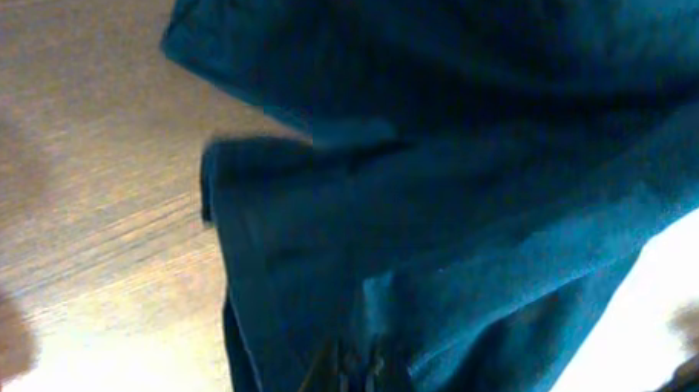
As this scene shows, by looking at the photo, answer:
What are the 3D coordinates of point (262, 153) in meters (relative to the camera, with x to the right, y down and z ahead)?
(-0.058, -0.029, 0.337)

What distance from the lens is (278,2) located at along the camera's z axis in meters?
0.322

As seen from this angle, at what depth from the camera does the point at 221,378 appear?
0.370 meters

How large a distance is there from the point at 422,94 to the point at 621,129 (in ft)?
0.507

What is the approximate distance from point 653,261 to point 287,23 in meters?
0.378

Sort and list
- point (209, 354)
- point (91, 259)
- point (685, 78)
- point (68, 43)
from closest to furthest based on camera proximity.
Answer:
point (68, 43)
point (91, 259)
point (209, 354)
point (685, 78)

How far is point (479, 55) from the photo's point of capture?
0.356m

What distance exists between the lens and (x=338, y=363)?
0.264 ft

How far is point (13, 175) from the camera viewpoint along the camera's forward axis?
1.020 ft

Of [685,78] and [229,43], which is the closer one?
[229,43]

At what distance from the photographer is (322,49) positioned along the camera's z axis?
0.334 m

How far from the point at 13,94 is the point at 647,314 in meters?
0.531

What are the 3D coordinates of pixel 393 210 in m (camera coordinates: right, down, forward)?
(0.029, 0.010, 0.331)

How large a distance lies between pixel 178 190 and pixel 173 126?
0.043 metres

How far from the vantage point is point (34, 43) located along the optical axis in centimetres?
29.8

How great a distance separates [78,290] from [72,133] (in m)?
0.103

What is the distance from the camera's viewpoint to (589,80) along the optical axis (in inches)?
14.82

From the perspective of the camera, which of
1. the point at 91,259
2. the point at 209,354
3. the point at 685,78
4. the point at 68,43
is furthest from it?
the point at 685,78

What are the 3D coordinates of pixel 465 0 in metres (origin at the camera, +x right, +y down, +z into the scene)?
(0.082, -0.138, 0.345)

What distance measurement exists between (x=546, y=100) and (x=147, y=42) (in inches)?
11.12

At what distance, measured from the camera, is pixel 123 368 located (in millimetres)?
352

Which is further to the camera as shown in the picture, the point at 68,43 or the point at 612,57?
the point at 612,57
